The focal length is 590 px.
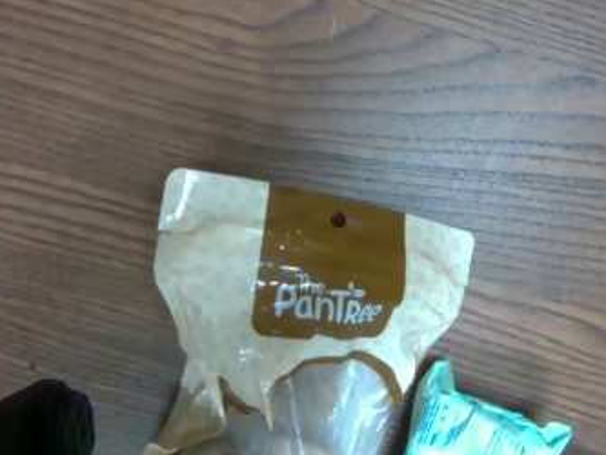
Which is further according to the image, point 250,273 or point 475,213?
point 475,213

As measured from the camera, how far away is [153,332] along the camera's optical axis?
1.021 ft

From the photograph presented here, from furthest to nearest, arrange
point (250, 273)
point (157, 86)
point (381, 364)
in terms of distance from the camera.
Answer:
1. point (157, 86)
2. point (381, 364)
3. point (250, 273)

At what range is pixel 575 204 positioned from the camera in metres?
0.30

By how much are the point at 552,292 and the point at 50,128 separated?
0.27m

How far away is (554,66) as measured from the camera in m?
0.29

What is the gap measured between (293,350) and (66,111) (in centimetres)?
16.5

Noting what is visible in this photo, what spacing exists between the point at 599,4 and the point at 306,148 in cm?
17.0

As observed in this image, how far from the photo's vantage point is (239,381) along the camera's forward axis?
263mm

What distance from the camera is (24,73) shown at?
0.999 feet

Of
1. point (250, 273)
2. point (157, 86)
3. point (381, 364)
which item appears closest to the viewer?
point (250, 273)

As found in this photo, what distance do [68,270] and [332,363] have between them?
5.64 inches

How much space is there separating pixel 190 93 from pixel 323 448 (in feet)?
0.60

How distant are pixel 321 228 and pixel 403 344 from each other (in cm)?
7.2

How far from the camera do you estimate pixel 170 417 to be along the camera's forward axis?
0.31 m

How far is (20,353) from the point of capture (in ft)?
1.03

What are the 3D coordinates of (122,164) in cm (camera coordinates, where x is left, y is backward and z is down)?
(8.9, -30.6, -3.2)

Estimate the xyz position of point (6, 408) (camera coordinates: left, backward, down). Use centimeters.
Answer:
(4.0, -8.5, 2.4)

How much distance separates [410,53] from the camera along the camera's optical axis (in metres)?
0.29

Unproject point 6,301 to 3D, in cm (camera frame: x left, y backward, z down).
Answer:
(14.8, -31.3, 3.7)

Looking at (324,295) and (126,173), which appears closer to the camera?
(324,295)

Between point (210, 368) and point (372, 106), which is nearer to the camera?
point (210, 368)

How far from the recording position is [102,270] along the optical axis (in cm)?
31.0
